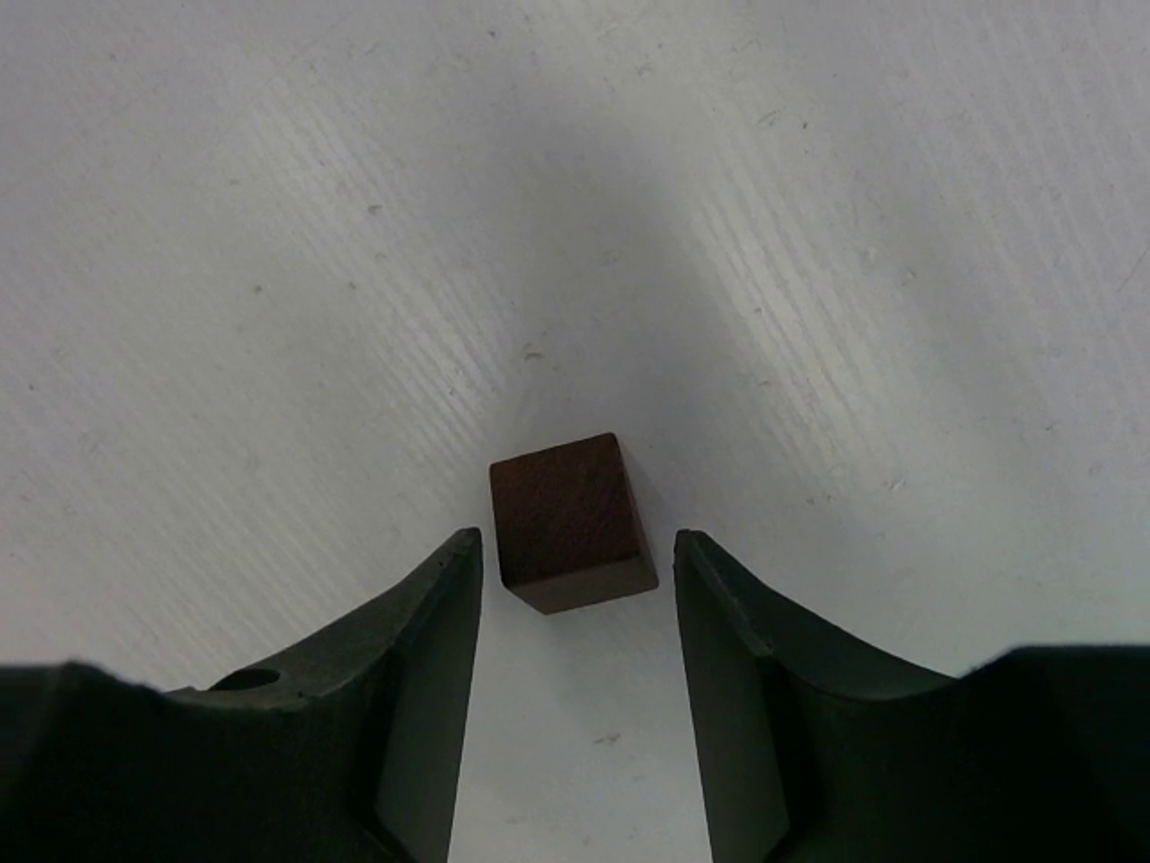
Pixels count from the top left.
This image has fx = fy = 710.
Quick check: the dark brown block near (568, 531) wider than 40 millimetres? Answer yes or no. No
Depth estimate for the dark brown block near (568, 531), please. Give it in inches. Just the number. 5.6
